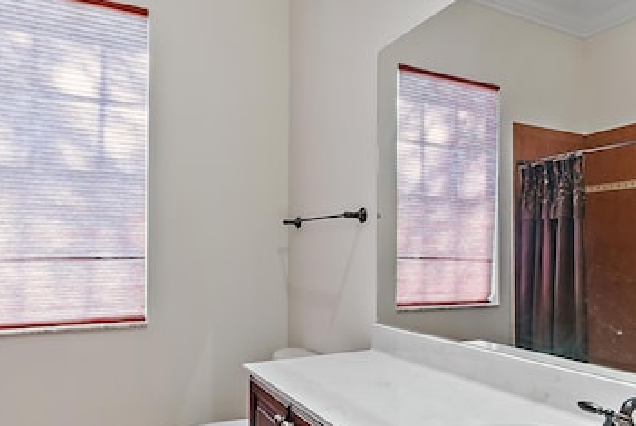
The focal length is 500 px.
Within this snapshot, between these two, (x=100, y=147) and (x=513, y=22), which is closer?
(x=513, y=22)

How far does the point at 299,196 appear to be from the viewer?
2559 mm

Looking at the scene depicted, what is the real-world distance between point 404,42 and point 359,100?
0.31m

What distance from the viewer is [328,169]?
2301 mm

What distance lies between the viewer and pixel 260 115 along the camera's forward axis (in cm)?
264

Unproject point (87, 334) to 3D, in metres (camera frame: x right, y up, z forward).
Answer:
(-1.04, -0.55, 2.15)

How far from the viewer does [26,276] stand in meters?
2.05

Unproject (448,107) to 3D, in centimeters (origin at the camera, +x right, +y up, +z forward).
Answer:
(42, 34, 170)

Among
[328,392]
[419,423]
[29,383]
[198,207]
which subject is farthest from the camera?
[198,207]

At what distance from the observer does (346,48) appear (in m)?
2.22

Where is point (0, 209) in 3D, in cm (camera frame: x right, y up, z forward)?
(-133, 1, 202)

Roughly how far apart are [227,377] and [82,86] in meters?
1.53

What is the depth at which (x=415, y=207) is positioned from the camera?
5.98 feet

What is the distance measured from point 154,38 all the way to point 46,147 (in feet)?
2.38

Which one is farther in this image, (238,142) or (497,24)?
(238,142)

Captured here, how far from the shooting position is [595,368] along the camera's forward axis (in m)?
1.18

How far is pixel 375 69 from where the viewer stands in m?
2.00

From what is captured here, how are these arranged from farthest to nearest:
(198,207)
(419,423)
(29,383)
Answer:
(198,207), (29,383), (419,423)

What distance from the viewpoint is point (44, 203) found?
2102 mm

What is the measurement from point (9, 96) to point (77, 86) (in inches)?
10.8

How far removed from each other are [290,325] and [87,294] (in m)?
1.02

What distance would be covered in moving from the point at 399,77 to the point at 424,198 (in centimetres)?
45

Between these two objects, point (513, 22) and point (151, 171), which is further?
point (151, 171)
